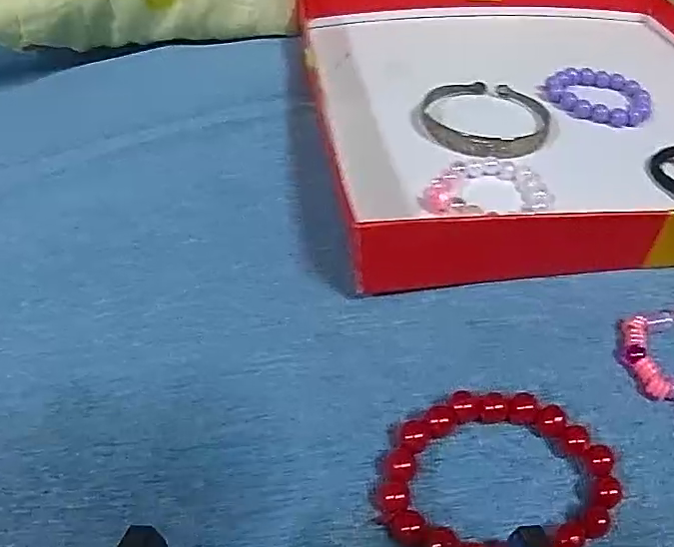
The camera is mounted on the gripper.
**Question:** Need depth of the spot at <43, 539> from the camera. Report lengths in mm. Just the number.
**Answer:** 152

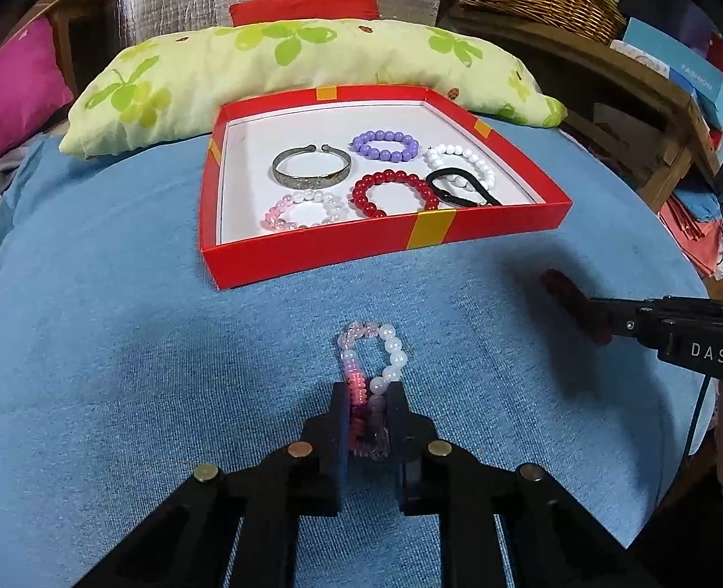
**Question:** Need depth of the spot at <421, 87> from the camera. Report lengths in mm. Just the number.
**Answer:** 332

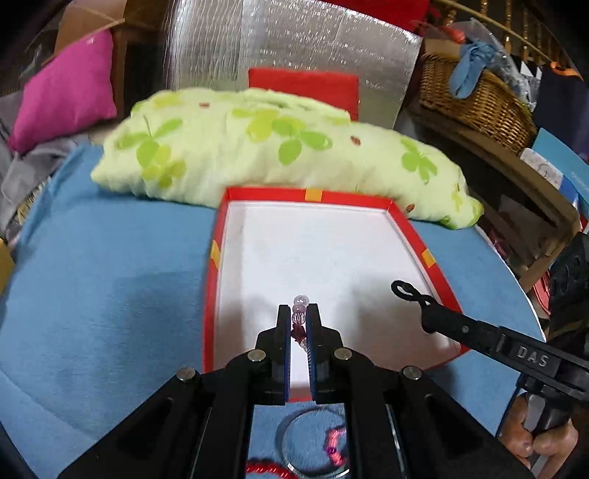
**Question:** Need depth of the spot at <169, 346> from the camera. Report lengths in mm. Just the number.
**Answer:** 163

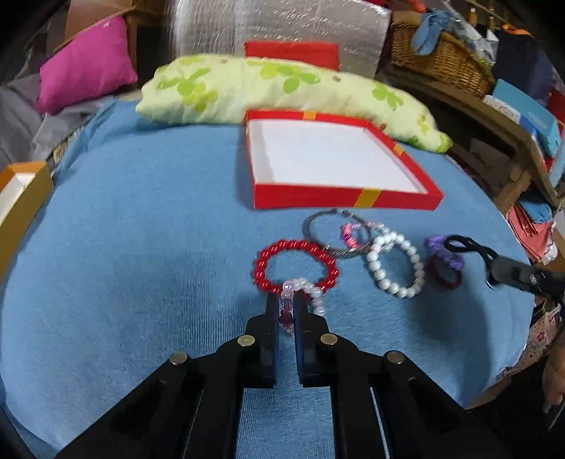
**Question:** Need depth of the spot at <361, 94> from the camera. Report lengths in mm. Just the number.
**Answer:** 360

